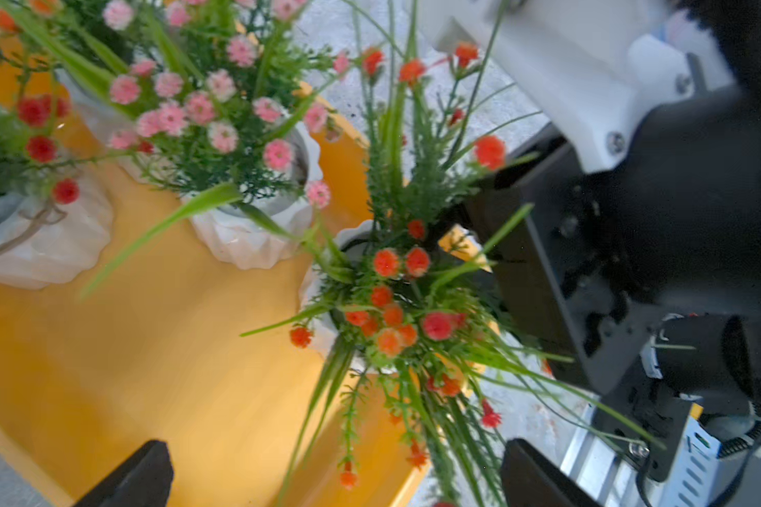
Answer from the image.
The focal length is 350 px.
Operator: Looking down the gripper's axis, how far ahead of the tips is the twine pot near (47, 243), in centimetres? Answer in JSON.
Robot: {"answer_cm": 11.8}
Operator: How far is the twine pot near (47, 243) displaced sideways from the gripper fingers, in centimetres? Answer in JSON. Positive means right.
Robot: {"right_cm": -16.6}
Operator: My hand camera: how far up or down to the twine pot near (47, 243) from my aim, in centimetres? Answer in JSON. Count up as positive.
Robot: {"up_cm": 0.5}
